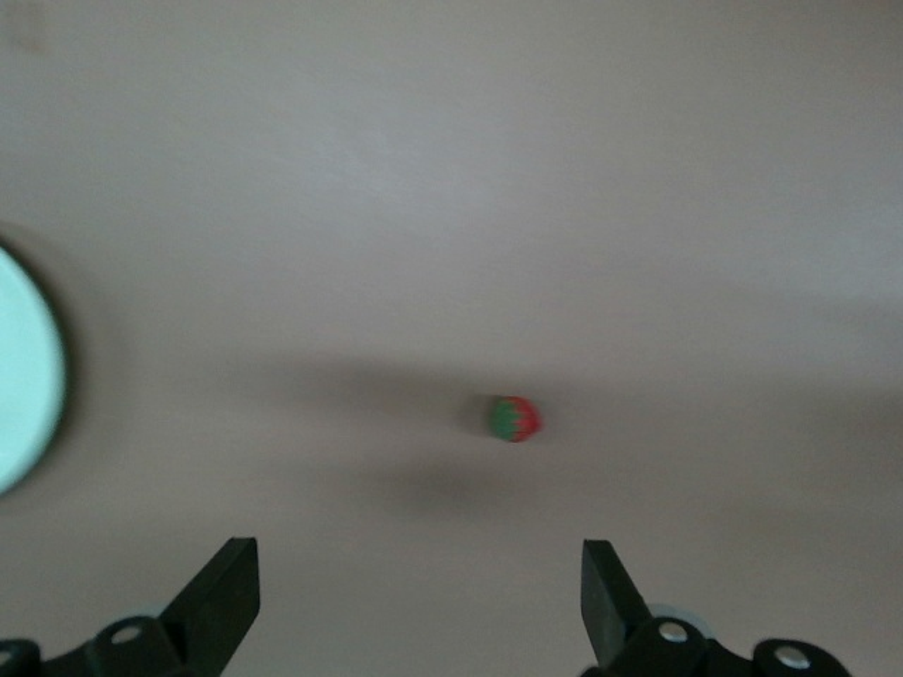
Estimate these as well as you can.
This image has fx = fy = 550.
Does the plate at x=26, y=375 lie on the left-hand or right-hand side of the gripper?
Left

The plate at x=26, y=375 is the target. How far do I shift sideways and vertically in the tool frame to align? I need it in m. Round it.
Left by 0.26 m and up by 0.03 m

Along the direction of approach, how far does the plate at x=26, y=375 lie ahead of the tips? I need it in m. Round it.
About 0.18 m

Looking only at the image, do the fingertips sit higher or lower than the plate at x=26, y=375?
Lower

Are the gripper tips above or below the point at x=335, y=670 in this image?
Above

